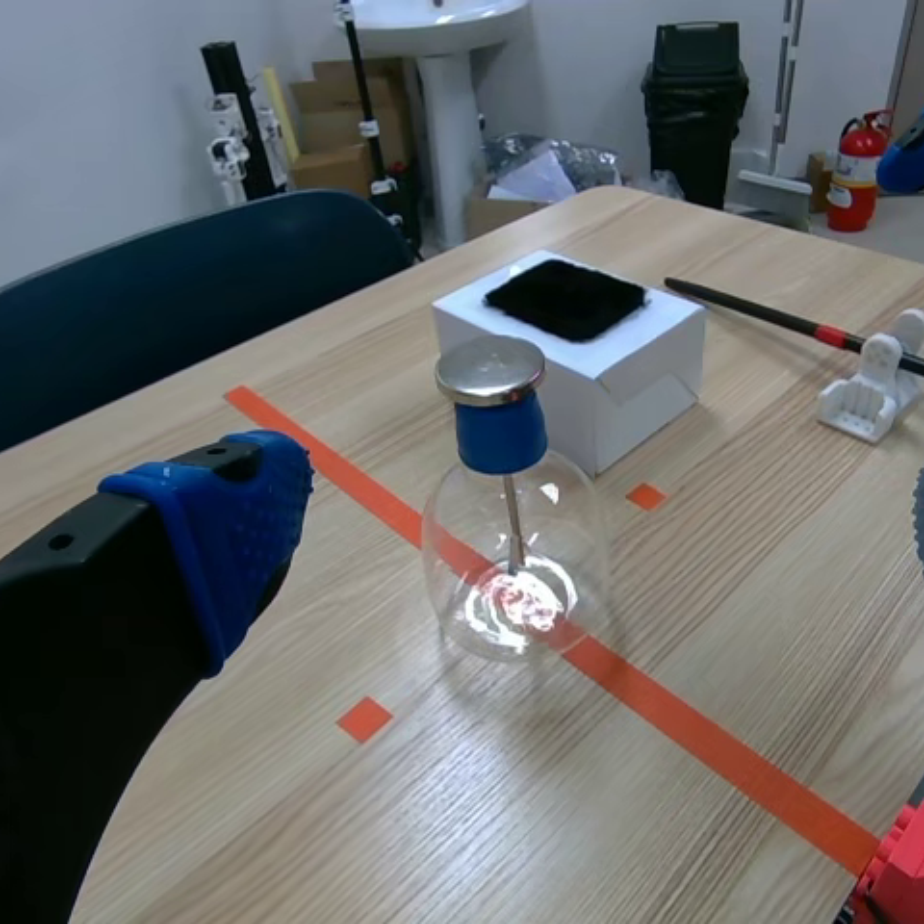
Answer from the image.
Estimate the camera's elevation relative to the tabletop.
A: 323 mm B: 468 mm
A: 323 mm

